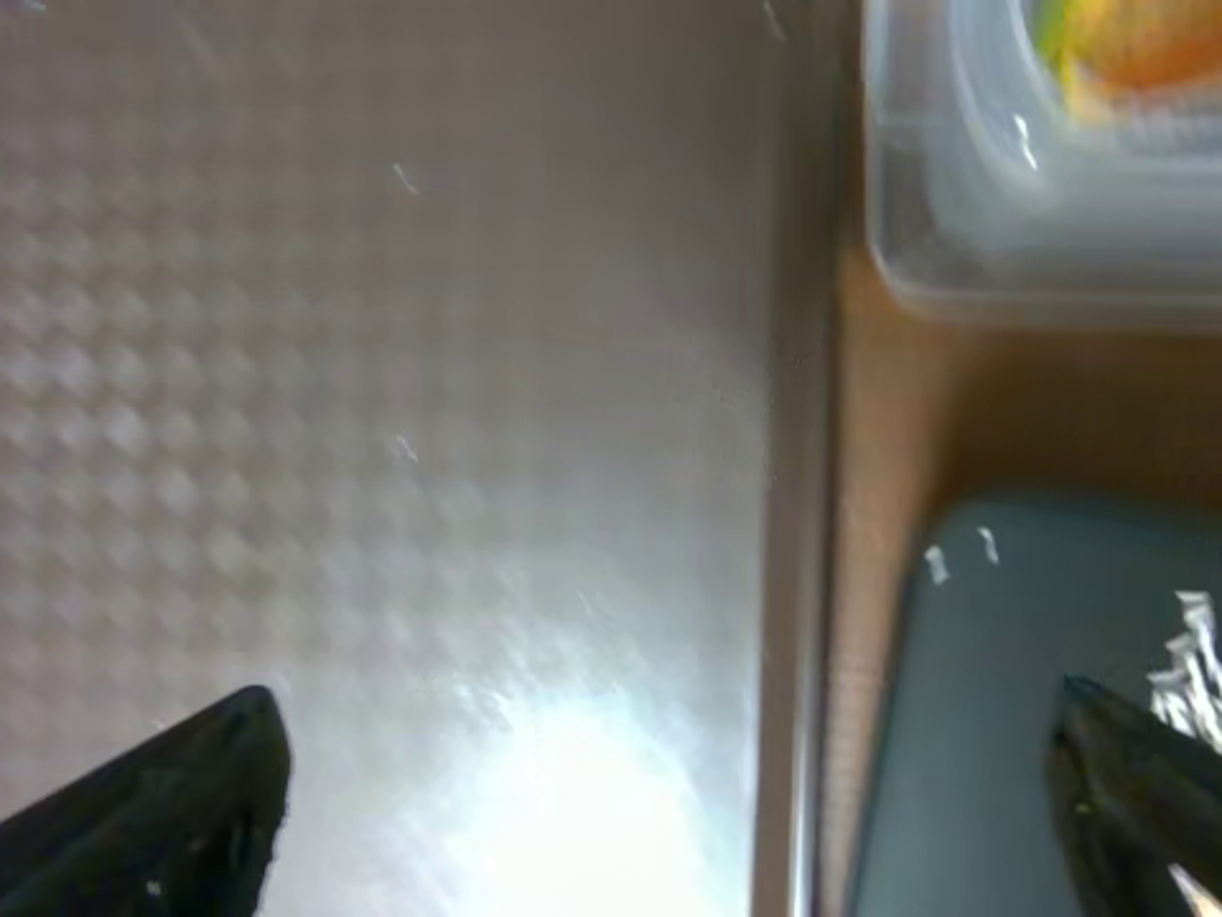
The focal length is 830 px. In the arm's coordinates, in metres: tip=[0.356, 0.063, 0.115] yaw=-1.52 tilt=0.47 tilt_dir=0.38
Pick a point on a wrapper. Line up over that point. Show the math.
Wrapper: at (1141, 39)
Spot straight below the gripper: (725, 594)
Error right in the picture ≈ 0.089 m
Error up in the picture ≈ 0.124 m
Picture right, in the arm's axes = (cos(yaw), sin(yaw)) = (cos(-1.52), sin(-1.52)) = (0.051, -0.999)
Picture up, in the arm's axes = (-sin(yaw), cos(yaw)) = (0.999, 0.051)
Move = error right × picture right + error up × picture up = 0.089 × (0.051, -0.999) + 0.124 × (0.999, 0.051) = (0.128, -0.083) m
Goal = tip + move = (0.356, 0.063) + (0.128, -0.083) = (0.484, -0.020) m
Distance to move = √(0.128² + (-0.083)²) = 0.153 m
Already lined up (within 0.02 m)? 0.153 ≥ 0.02, so no
